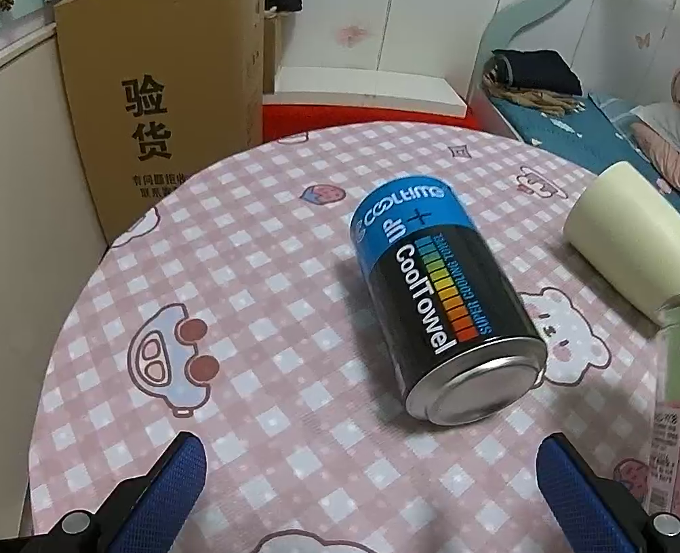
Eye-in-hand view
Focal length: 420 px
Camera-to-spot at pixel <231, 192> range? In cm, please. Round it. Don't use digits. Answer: Thirty centimetres
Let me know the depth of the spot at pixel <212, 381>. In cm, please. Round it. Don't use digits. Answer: Nineteen centimetres
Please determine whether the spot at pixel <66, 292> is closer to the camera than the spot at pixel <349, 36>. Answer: Yep
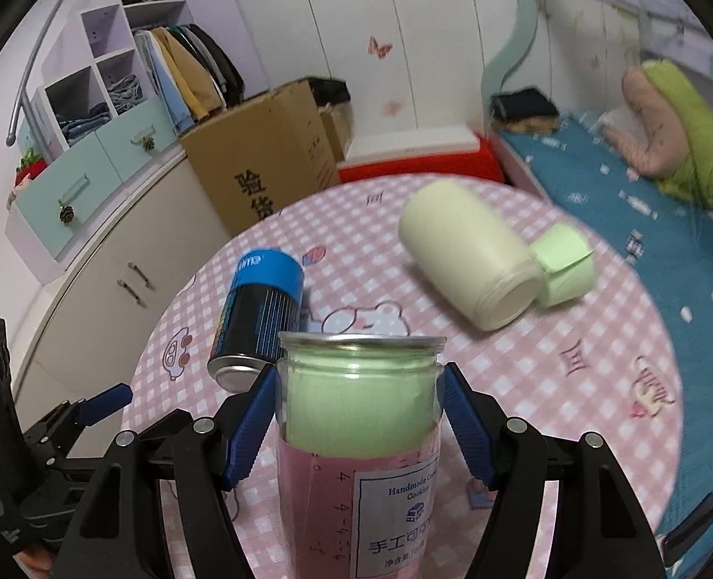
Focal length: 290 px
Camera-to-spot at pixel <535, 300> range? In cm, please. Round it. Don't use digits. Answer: Twenty-one centimetres
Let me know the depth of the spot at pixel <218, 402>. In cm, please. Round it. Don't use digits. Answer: Twenty-two centimetres
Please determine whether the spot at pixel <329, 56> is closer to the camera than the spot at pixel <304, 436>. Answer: Nope
